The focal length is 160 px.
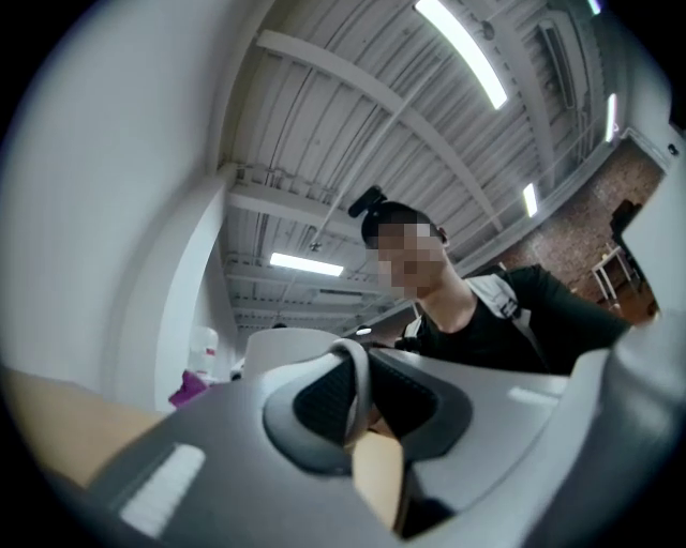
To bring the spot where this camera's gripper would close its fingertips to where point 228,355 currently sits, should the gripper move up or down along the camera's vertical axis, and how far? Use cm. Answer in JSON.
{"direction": "down", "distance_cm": 188.6}

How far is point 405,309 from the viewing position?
466.1 cm

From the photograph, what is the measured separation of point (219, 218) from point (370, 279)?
3.445 meters

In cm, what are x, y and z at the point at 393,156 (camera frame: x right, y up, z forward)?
(49.1, 134.6, 161.8)

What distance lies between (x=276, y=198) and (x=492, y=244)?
427.2 centimetres

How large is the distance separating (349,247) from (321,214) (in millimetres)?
1080

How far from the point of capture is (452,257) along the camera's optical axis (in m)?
3.534

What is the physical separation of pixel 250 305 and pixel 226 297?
0.924m

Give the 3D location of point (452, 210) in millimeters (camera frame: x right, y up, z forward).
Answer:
(1772, 1084, 2465)

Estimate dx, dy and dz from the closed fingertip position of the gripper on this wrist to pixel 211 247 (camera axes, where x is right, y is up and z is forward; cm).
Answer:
(-128.4, 27.4, 108.6)

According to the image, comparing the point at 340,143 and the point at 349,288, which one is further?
the point at 349,288

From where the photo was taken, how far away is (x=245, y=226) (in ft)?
6.712

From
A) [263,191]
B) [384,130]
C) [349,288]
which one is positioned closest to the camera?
[384,130]

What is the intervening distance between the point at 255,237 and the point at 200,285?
41.48 inches

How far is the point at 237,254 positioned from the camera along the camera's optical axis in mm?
2447

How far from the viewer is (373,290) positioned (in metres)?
4.221

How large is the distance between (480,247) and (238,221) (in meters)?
4.665

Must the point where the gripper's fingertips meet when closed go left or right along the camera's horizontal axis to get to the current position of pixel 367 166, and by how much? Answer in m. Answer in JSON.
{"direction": "right", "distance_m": 0.172}

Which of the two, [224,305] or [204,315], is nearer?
[204,315]

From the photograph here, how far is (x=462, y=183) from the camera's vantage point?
1.992 m

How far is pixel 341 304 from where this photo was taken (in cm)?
496.2

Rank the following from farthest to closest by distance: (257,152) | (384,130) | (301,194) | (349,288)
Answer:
(349,288), (301,194), (257,152), (384,130)

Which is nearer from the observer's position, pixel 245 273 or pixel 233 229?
pixel 233 229

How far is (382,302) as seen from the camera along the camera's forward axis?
16.326ft

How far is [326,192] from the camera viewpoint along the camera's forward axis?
189.7cm

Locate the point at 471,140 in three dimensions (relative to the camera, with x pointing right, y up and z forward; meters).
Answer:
(1.520, 1.677, 1.422)

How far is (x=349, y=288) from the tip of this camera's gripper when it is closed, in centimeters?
376.8
